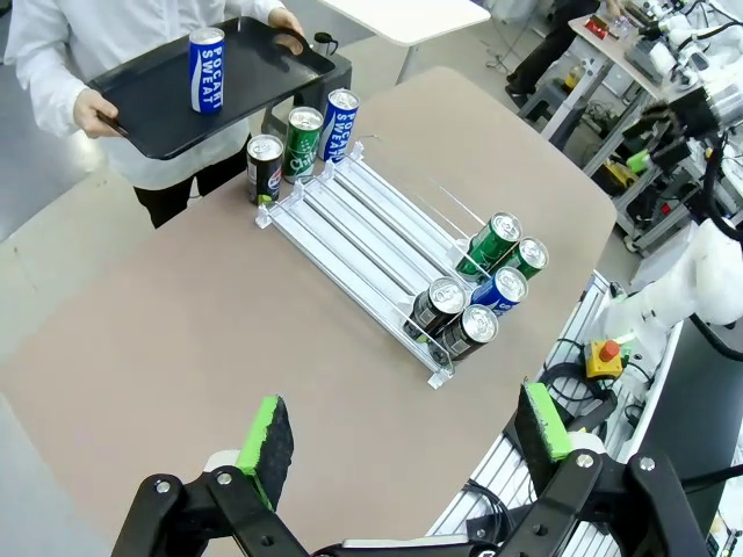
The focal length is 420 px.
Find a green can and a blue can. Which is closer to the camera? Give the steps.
Green can: at (305, 121), depth ≈ 59.0 cm
Blue can: at (506, 287), depth ≈ 53.3 cm
Comparison: 53.3 < 59.0
Closer to the camera: blue can
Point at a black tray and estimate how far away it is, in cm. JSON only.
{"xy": [148, 87], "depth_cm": 56.0}
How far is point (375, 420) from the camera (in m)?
0.558
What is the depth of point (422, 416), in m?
0.578
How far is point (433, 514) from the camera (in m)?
0.516
